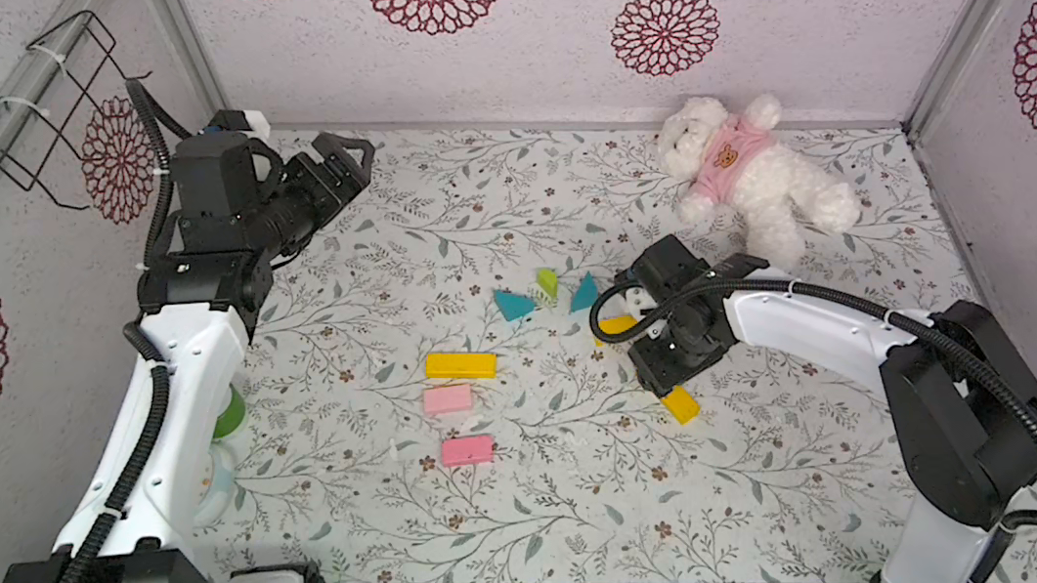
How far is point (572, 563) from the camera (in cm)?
80.8
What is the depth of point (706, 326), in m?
0.683
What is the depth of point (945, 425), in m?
0.480
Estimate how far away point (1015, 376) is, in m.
0.505
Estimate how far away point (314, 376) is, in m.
0.952
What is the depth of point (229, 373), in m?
0.530
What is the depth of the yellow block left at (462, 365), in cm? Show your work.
Edge pixels: (423, 365), (500, 365)
Physical size ≈ 10.1 cm
Size in pixels = 500 - 423 = 77 px
Focal length ≈ 730 px
Depth = focal length * physical size / size in pixels = 730 * 10.1 / 77 = 95.8 cm
